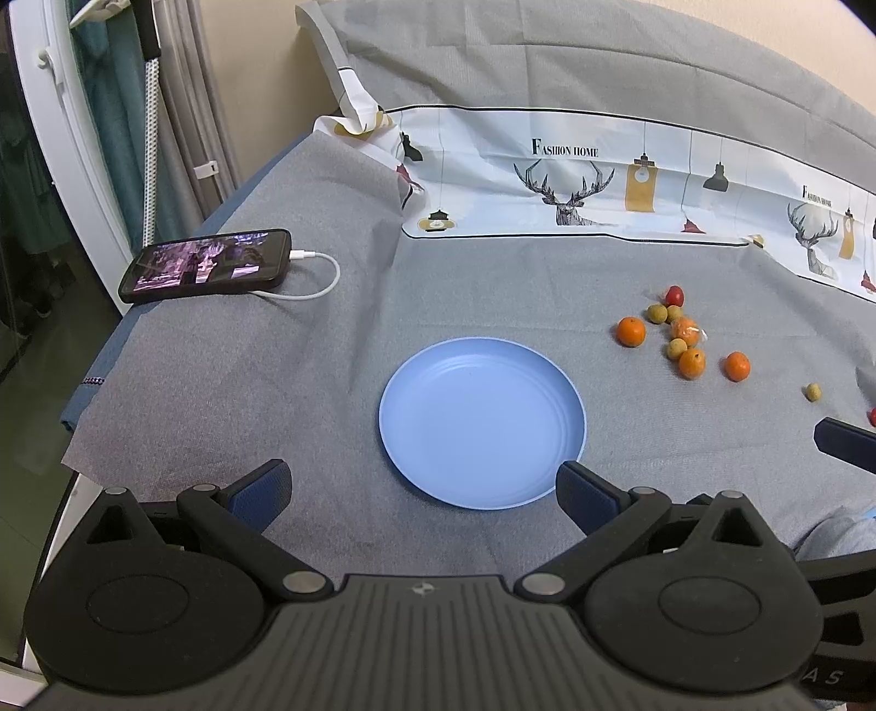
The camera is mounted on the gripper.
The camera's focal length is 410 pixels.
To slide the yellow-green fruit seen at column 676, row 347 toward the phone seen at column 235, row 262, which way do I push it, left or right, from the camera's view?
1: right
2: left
2
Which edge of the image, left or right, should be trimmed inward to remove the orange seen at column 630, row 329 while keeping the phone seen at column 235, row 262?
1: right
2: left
1
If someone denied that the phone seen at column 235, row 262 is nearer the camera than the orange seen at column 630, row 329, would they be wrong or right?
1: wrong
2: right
1
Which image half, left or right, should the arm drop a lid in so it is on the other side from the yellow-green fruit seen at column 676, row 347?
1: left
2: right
1
